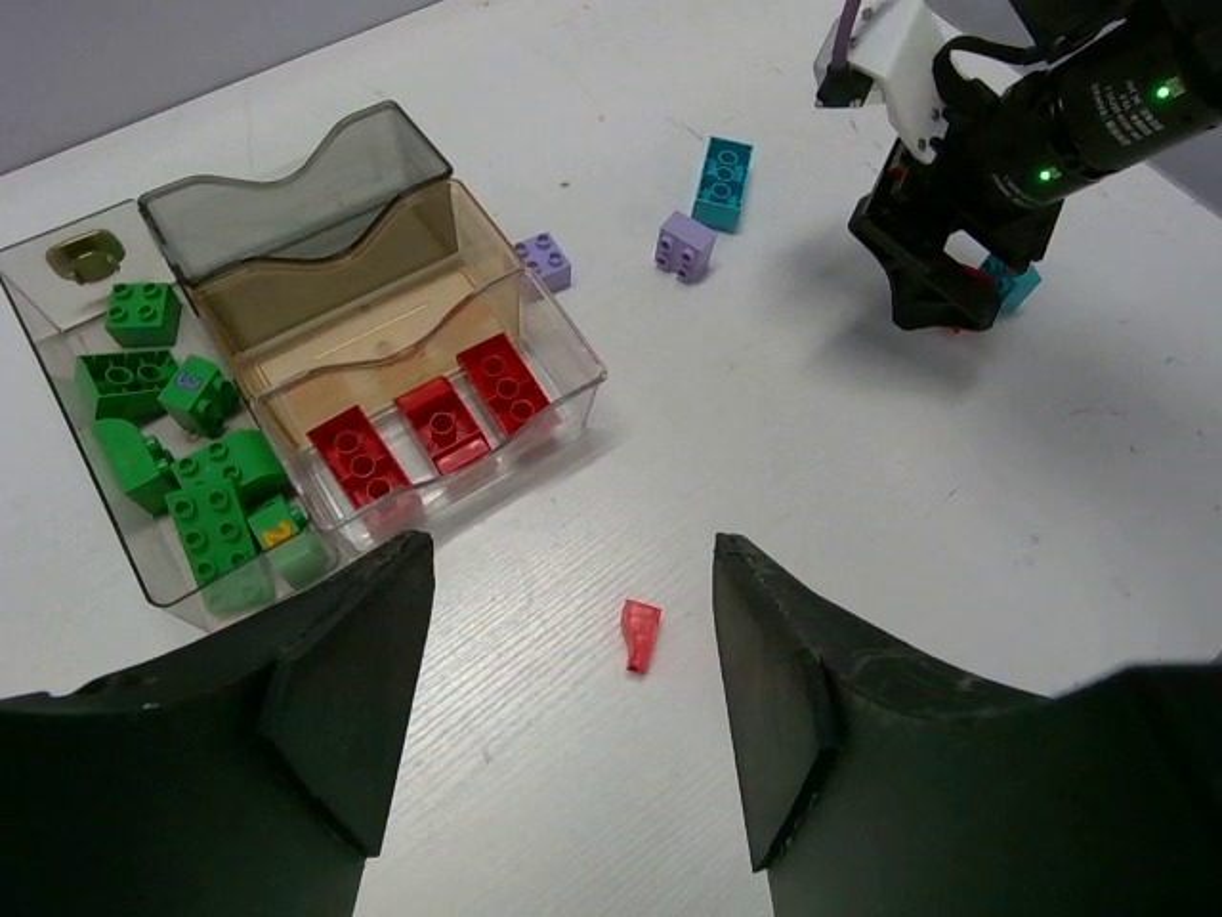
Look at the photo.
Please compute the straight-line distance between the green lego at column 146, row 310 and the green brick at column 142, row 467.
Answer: 0.110 meters
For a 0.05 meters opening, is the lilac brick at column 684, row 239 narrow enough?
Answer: Yes
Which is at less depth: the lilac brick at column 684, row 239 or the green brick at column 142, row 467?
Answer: The green brick
